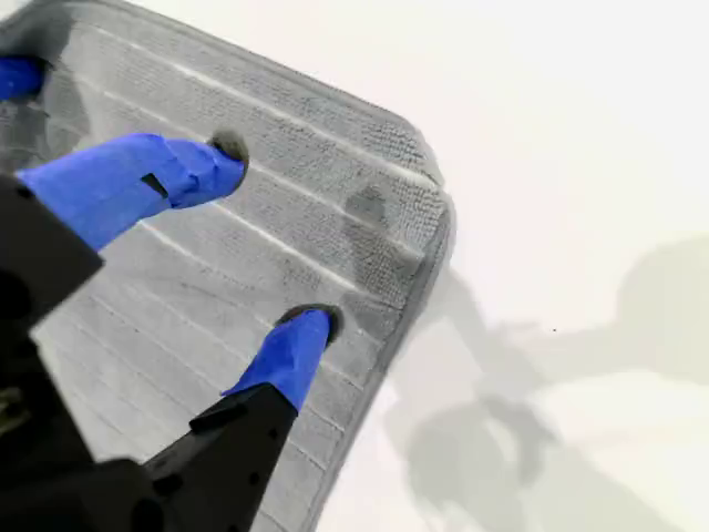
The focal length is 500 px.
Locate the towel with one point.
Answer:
(321, 177)

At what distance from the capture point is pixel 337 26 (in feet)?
0.54
